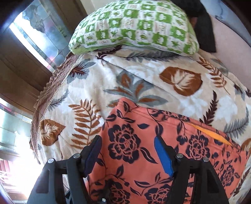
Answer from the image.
measured depth of the blanket located at column 141, row 81 (inches): 10.5
the blanket located at column 141, row 81 / the surface at column 75, row 101 distance (inches): 8.7
the surface at column 135, row 51 distance to camera (inches): 11.8
depth reading for the surface at column 188, row 133 (inches): 7.0
depth reading for the surface at column 155, row 170 (inches): 6.3
distance from the surface at column 135, row 51 to the surface at column 160, row 180 (inches): 15.3
